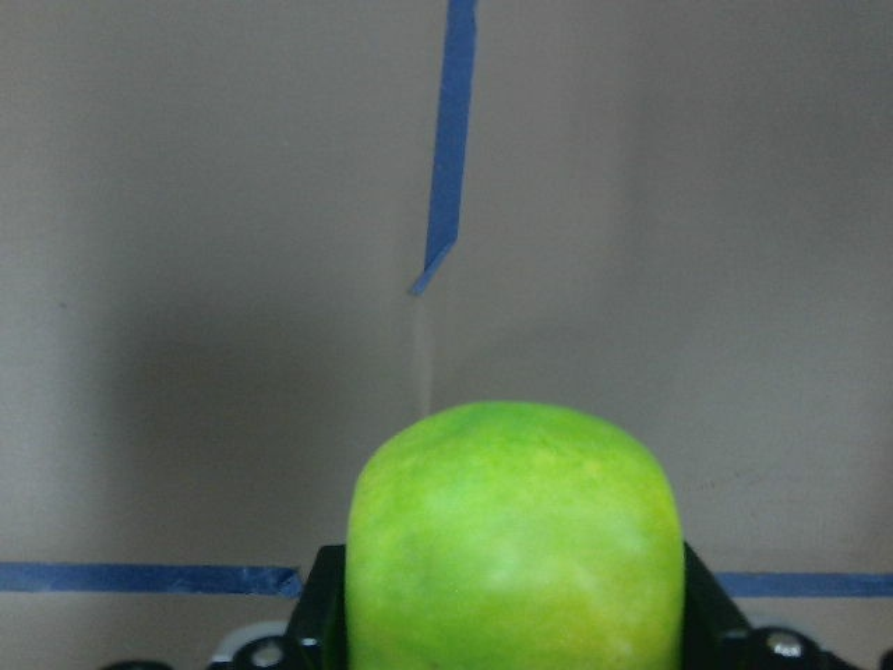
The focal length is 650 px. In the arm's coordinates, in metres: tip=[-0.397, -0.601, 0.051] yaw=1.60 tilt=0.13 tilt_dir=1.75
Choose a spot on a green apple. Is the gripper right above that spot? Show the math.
Green apple: pixel (516, 533)
Where the gripper would land: (500, 569)
Error right in the image ~ 0.003 m
Error up in the image ~ 0.010 m
Image right, in the arm's axes = (cos(yaw), sin(yaw)) = (cos(1.60), sin(1.60)) = (-0.029, 1.000)
Image up, in the arm's axes = (-sin(yaw), cos(yaw)) = (-1.000, -0.029)
Move = error right * image right + error up * image up = 0.003 * (-0.029, 1.000) + 0.010 * (-1.000, -0.029) = (-0.010, 0.003) m
New position = tip + move = (-0.397, -0.601) + (-0.010, 0.003) = (-0.407, -0.598) m
Distance to move = sqrt((-0.010)**2 + 0.003**2) = 0.010 m
Lined up (within 0.02 m)? 0.010 < 0.02, so yes
